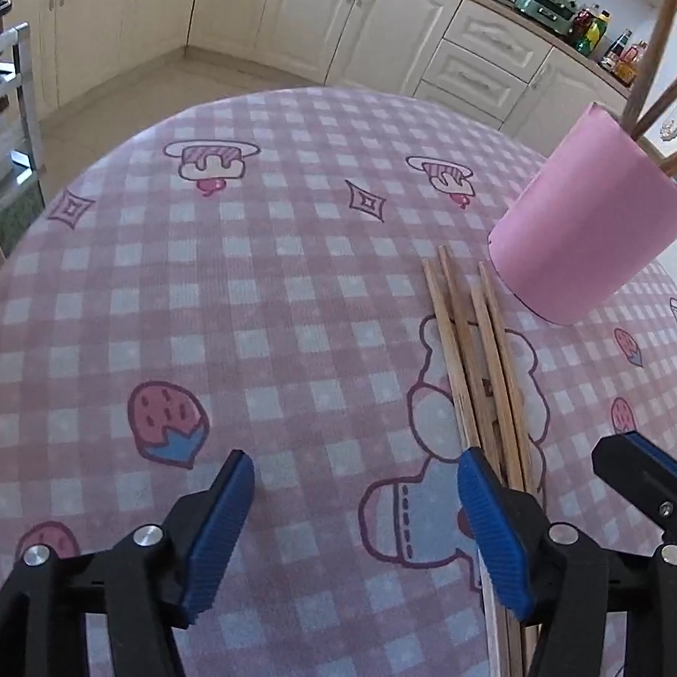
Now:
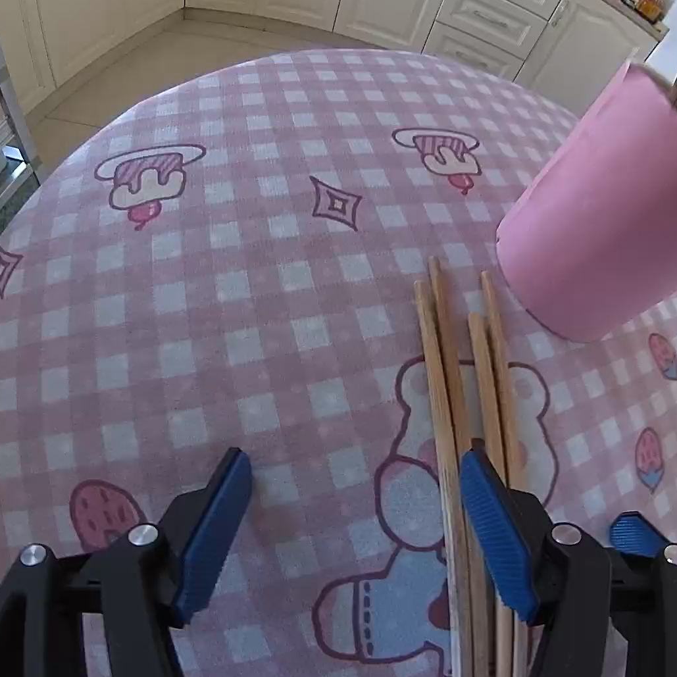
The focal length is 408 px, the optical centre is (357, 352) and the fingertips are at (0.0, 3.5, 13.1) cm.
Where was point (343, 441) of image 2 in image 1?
[380, 366]
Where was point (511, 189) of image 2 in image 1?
[499, 209]
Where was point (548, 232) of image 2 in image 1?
[531, 229]
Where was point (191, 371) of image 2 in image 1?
[256, 301]
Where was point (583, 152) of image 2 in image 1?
[557, 169]
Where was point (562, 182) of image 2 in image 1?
[542, 192]
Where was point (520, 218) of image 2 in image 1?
[508, 222]
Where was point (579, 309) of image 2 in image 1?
[556, 293]
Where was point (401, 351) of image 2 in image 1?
[422, 308]
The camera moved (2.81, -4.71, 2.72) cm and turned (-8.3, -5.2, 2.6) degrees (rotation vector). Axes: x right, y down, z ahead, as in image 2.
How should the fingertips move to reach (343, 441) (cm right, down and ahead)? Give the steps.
In image 1: (380, 366)
Lens distortion: small
Corrected for the turn = (380, 366) rotated by (8.3, 5.2, -2.6) degrees = (417, 305)
Parallax in y = 305 - 441 = -136 px
Pixels from centre = 305 - 352 = -47 px
Depth = (focal length * move down - pixels from centre * move ahead) / parallax = (408 * (-4.71) - (-47) * 2.72) / (-136) = (-1921.68 - (-127.84)) / (-136) = -1793.84 / (-136) = 13.2 cm
Right of the camera = (x - centre x) * depth / focal length = (343 - 357) * 13.2 / 408 = -0.5 cm
Down from the camera = (y - centre y) * depth / focal length = (441 - 352) * 13.2 / 408 = 2.9 cm
From the fingertips = (right, down, depth) - fingertips = (-0.5, 2.9, 13.2) - (0.0, 3.5, 13.1) = (-0.5, -0.6, 0.1) cm
Would closing now pinch that exact spot? yes
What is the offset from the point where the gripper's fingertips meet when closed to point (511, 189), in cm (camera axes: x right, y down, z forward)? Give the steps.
In image 1: (499, 209)
Lens distortion: noticeable, but triangulation still works here
Corrected for the turn = (499, 209) rotated by (8.3, 5.2, -2.6) degrees = (545, 123)
Parallax in y = 123 - 189 = -66 px
Pixels from centre = 123 - 352 = -229 px
Depth = (focal length * move down - pixels from centre * move ahead) / parallax = (408 * (-4.71) - (-229) * 2.72) / (-66) = (-1921.68 - (-622.88)) / (-66) = -1298.8 / (-66) = 19.7 cm
Right of the camera ≈ 8.4 cm
Down from the camera ≈ -8.9 cm
From the fingertips = (right, down, depth) - fingertips = (8.4, -8.9, 19.7) - (0.0, 3.5, 13.1) = (8.4, -12.4, 6.6) cm
Would closing now pinch that exact spot? no
